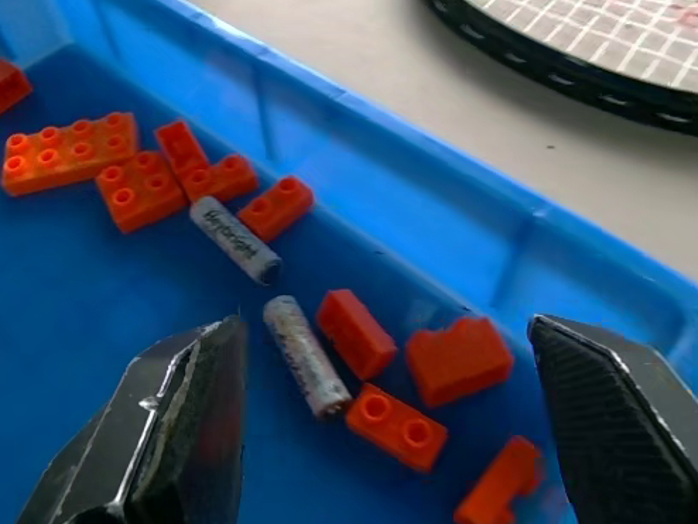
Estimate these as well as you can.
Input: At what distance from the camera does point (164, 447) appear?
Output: 6 centimetres.
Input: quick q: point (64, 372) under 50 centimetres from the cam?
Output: Yes.
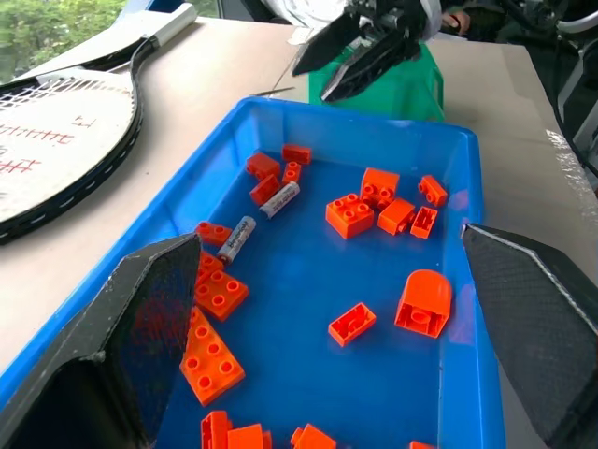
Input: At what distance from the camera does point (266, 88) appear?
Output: 52 centimetres.
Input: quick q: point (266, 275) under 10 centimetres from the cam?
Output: No.
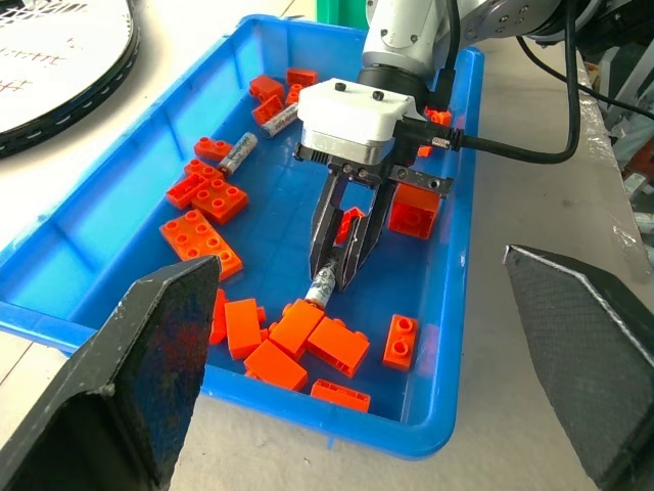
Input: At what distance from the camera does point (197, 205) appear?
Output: 29 centimetres.
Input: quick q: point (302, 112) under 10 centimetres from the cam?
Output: No.
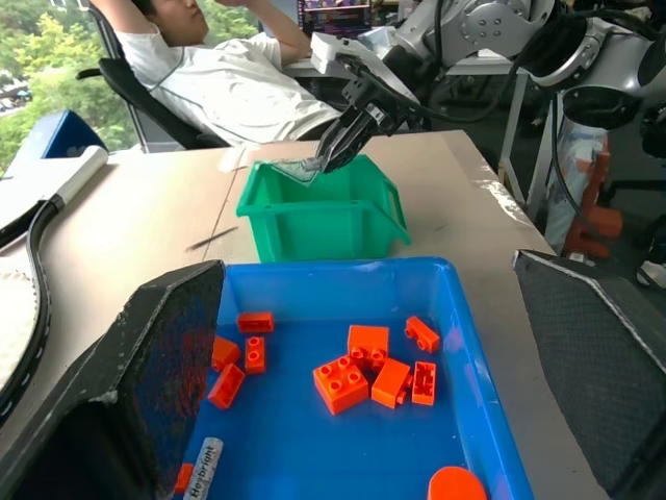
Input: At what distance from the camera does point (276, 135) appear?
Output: 102 centimetres.
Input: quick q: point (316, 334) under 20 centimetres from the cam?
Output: No.
